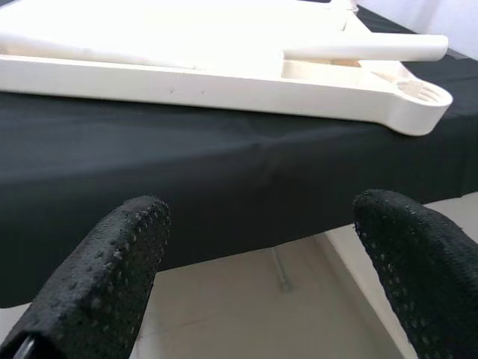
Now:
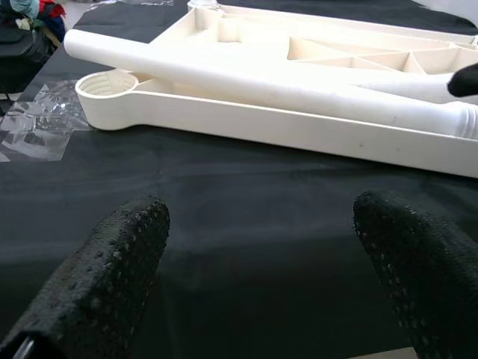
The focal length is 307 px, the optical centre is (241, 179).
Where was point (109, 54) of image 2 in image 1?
out of view
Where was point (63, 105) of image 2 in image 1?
out of view
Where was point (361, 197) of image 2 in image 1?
on the gripper
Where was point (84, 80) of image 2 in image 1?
out of view
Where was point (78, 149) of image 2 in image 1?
out of view
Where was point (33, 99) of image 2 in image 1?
out of view
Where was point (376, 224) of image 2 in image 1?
on the gripper
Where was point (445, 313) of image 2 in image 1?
on the gripper
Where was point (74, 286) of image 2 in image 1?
on the gripper
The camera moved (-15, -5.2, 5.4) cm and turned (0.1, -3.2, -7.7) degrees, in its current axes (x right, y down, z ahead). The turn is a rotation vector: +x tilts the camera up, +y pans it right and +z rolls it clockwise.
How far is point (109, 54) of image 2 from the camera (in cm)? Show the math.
Same point in image 1: out of view, so can't triangulate
Depth by eye: about 27.0 cm
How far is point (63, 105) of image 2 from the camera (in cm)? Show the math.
Same point in image 1: out of view, so can't triangulate
Depth by eye: about 28.8 cm
